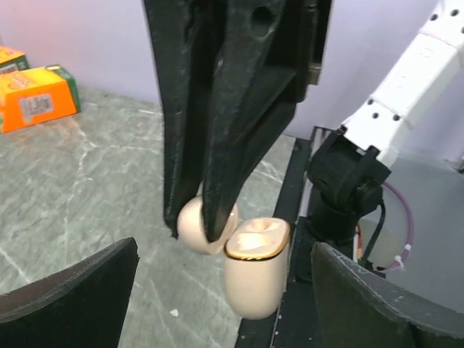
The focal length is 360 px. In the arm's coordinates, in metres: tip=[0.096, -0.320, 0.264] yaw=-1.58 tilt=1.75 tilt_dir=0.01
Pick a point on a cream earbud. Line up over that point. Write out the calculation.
Cream earbud: at (255, 251)
Where the gripper would land: (223, 249)
Error right in the picture ≈ 0.011 m
Error up in the picture ≈ -0.014 m
Picture right, in the arm's axes = (cos(yaw), sin(yaw)) = (cos(-1.58), sin(-1.58)) = (-0.009, -1.000)
Picture up, in the arm's axes = (-sin(yaw), cos(yaw)) = (1.000, -0.009)
Move = error right × picture right + error up × picture up = 0.011 × (-0.009, -1.000) + (-0.014) × (1.000, -0.009) = (-0.014, -0.011) m
Goal = tip + move = (0.096, -0.320) + (-0.014, -0.011) = (0.082, -0.331) m
Distance to move = √((-0.014)² + (-0.011)²) = 0.018 m
Lined up before moving (within 0.02 m)? 0.018 < 0.02, so yes
